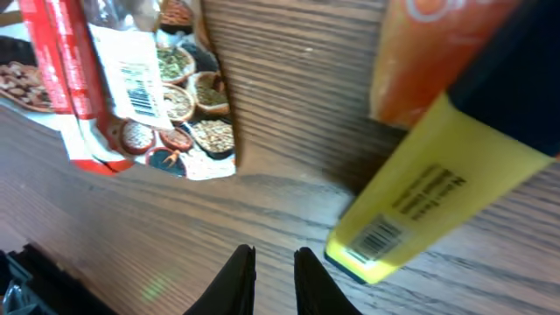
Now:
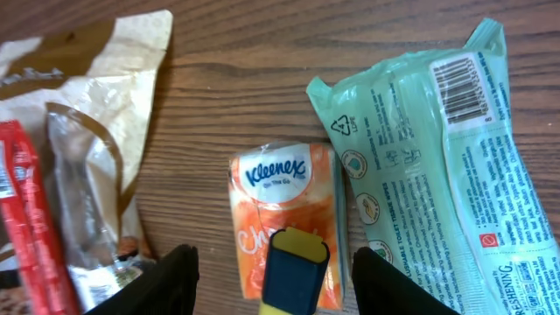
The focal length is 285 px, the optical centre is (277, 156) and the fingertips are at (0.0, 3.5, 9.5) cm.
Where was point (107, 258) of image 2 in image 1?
[146, 22]
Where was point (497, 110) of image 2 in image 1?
out of view
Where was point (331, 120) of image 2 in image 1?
out of view
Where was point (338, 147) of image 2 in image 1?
out of view
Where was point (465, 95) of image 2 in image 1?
out of view
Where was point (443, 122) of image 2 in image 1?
out of view
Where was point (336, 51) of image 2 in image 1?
out of view
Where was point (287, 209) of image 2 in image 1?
out of view
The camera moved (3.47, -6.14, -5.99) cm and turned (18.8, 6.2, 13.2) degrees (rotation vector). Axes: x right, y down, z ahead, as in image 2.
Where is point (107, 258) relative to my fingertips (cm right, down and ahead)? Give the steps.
Match in image 1: (146, 22)
Lens distortion: small
Without the rotation = (146, 22) rotated by (-18.8, -6.2, -13.2) degrees = (102, 154)
Parallax in y = 154 - 258 = -104 px
Pixels from centre = 154 - 156 = -2 px
Depth = (focal length * move down - pixels from centre * move ahead) / parallax = (285 * (-6.14) - (-2) * (-5.99)) / (-104) = (-1749.9 - 11.98) / (-104) = -1761.88 / (-104) = 16.9 cm
Right of the camera = (x - centre x) * depth / focal length = (107 - 277) * 16.9 / 285 = -10.1 cm
Down from the camera = (y - centre y) * depth / focal length = (258 - 156) * 16.9 / 285 = 6.0 cm
From the fingertips = (right, down, depth) - fingertips = (-10.1, 6.0, 16.9) - (0.0, 3.5, 9.5) = (-10.1, 2.5, 7.4) cm
Between the fingers? no
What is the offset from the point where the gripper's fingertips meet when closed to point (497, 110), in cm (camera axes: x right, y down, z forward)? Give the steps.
Match in image 1: out of view, so can't triangulate
Estimated depth: about 10.4 cm
Right of the camera: about 8.2 cm
Down from the camera: about -1.7 cm
From the fingertips = (right, down, depth) - fingertips = (8.2, -1.7, 10.4) - (0.0, 3.5, 9.5) = (8.2, -5.2, 0.9) cm
Between the fingers? no
